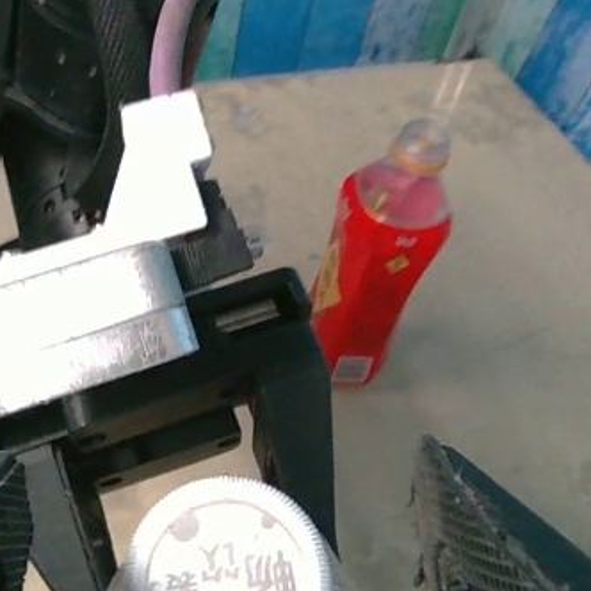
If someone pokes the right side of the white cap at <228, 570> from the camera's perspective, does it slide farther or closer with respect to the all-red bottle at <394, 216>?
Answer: farther
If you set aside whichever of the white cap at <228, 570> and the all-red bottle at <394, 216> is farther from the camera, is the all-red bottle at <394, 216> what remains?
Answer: no
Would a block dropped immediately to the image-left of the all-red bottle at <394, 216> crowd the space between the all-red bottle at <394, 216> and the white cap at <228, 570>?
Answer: yes
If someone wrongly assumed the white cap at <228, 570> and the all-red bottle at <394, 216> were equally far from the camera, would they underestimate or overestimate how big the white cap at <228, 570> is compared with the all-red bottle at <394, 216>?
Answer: overestimate
